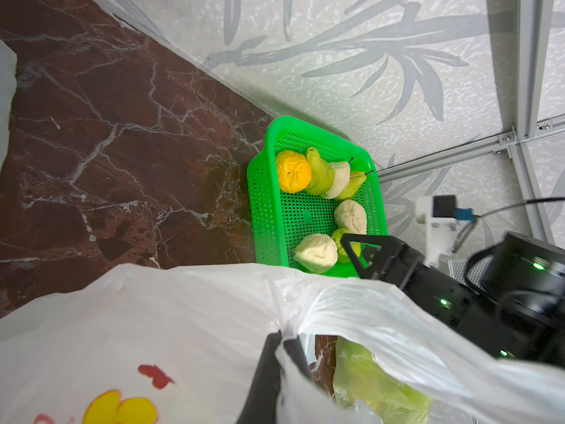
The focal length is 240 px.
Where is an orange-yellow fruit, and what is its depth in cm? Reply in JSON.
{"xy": [295, 172], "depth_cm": 40.0}
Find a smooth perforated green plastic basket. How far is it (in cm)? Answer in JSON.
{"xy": [281, 214], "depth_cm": 31.2}
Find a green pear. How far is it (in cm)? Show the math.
Position in the image: (358, 177)
Edges: (343, 200), (361, 171)
Size in the image = √((361 - 343)² + (200 - 171)²) = 34 px
Physical size ≈ 7.5 cm
Depth = focal length · physical size / size in the image = 240 · 7.5 / 34 = 52.9 cm
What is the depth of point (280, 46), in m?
0.377
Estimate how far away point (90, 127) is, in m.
0.256
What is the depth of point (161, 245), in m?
0.289
